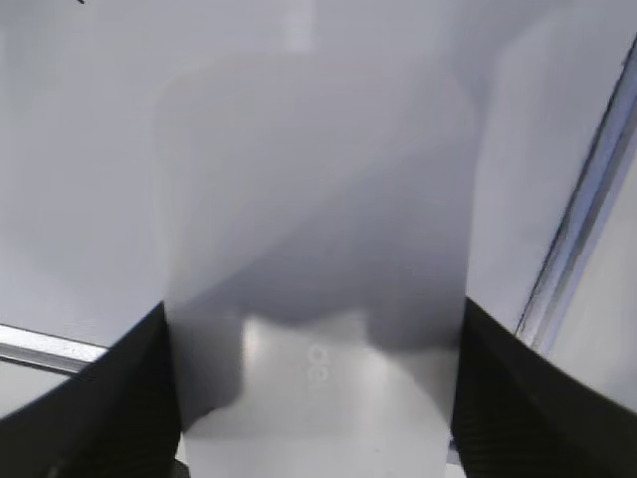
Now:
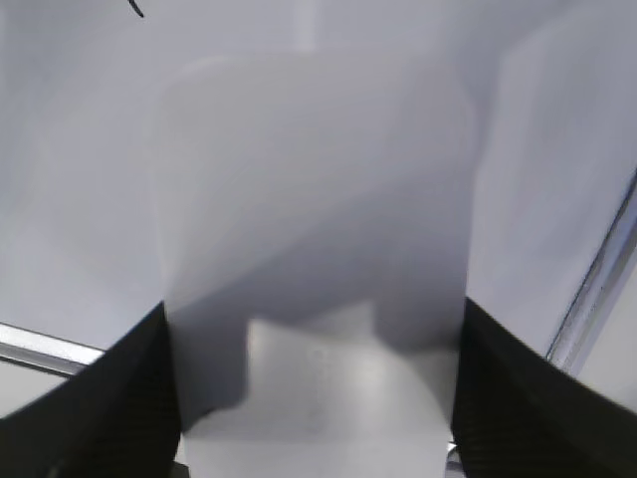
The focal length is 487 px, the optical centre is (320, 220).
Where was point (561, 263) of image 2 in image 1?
[529, 232]
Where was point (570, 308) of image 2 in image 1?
[541, 277]
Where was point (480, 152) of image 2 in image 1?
[437, 123]
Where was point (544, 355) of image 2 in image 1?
[519, 326]
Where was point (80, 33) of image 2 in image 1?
[29, 24]
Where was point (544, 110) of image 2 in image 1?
[499, 76]
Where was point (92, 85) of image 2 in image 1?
[44, 75]
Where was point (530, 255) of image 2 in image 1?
[496, 225]
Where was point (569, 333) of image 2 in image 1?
[542, 303]
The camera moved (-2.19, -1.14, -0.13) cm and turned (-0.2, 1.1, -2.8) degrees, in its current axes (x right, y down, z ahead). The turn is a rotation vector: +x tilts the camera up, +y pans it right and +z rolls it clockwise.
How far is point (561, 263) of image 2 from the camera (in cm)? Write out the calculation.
Same point in image 1: (529, 232)
Lens distortion: small
Corrected for the turn = (529, 232) rotated by (0.2, -1.1, 2.8) degrees = (517, 240)
Parallax in x = 517 - 561 = -44 px
Pixels from centre = 517 - 320 = 197 px
Depth = (focal length * move right - pixels from centre * move ahead) / parallax = (487 * (-2.19) - 197 * (-0.13)) / (-44) = (-1066.53 - (-25.61)) / (-44) = -1040.92 / (-44) = 23.7 cm
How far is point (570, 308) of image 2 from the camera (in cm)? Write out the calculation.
Same point in image 1: (541, 277)
Lens distortion: small
Corrected for the turn = (541, 277) rotated by (0.2, -1.1, 2.8) degrees = (527, 285)
Parallax in x = 527 - 570 = -43 px
Pixels from centre = 527 - 320 = 207 px
Depth = (focal length * move right - pixels from centre * move ahead) / parallax = (487 * (-2.19) - 207 * (-0.13)) / (-43) = (-1066.53 - (-26.91)) / (-43) = -1039.62 / (-43) = 24.2 cm
